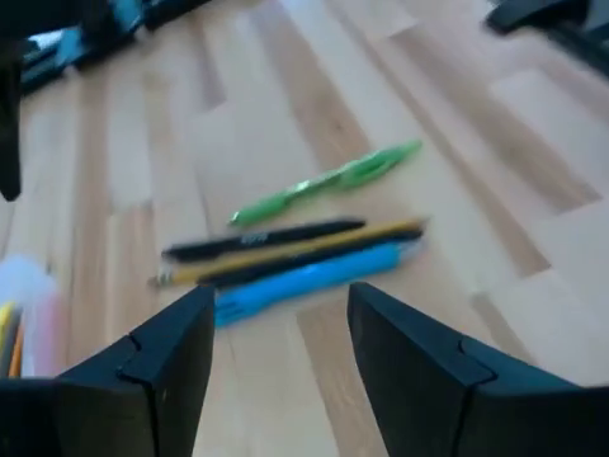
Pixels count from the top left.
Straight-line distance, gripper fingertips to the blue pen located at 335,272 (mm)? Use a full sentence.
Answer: The blue pen located at 335,272 lies roughly 139 millimeters from the fingertips.
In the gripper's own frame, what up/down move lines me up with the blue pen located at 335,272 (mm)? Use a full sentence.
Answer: The up/down move of the end effector in its own frame that lines it up with the blue pen located at 335,272 is 49 millimeters down.
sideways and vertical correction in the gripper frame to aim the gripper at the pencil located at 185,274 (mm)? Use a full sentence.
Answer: In the tool frame, pointing the fingers straight at the pencil located at 185,274 calls for a shift of 53 millimeters to the left and 70 millimeters down.
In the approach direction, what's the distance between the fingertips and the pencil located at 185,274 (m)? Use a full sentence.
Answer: Counting only the direction the gripper points, the pencil located at 185,274 is ahead of the jaw tips by 0.164 meters.
